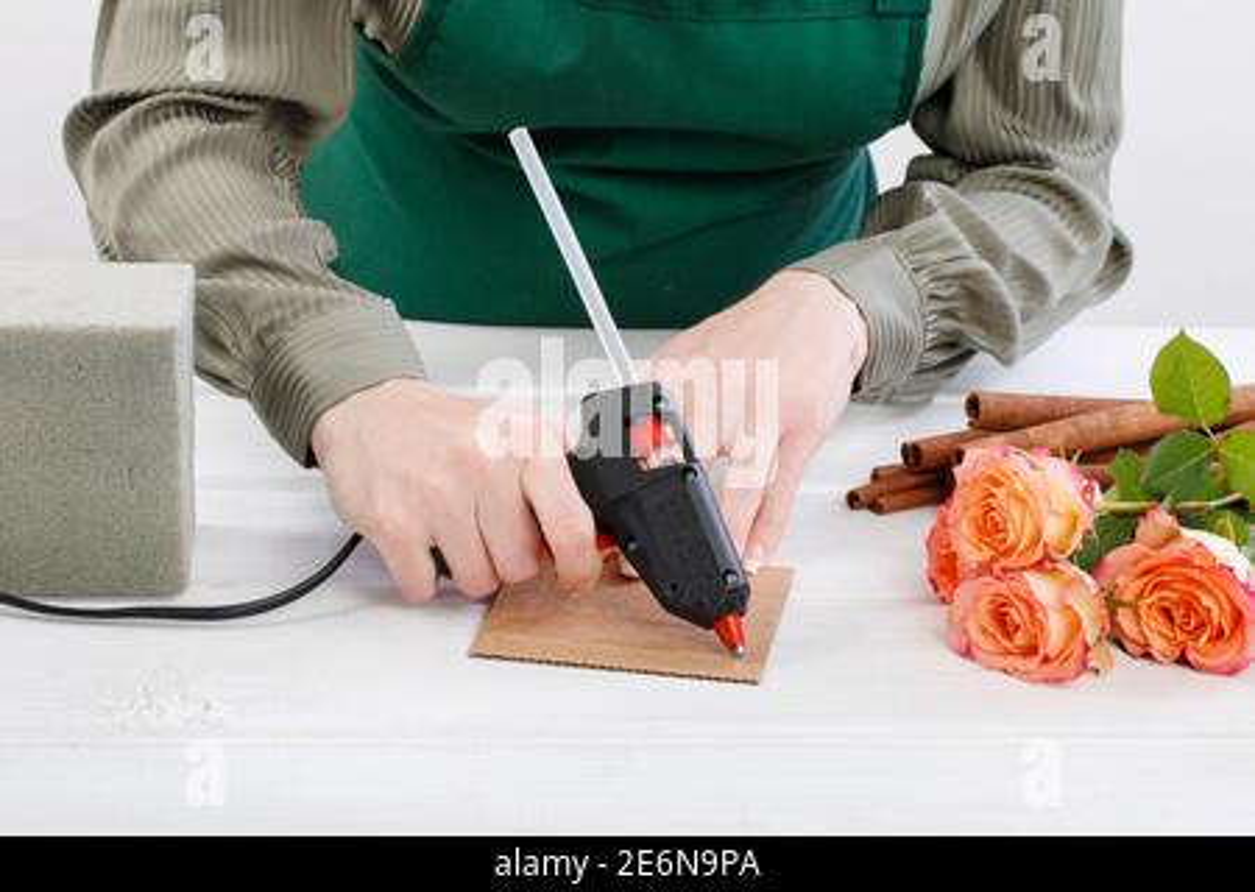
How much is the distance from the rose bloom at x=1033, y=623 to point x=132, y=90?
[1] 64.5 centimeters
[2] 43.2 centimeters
2

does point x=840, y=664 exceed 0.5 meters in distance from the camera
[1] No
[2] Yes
2

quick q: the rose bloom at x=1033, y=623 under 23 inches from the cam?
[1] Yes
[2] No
2

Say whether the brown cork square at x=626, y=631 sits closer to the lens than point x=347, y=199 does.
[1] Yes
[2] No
1

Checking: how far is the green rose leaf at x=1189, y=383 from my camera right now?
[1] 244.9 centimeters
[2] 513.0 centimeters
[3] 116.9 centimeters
3

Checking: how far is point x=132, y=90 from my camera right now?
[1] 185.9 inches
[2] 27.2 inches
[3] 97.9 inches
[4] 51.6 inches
4

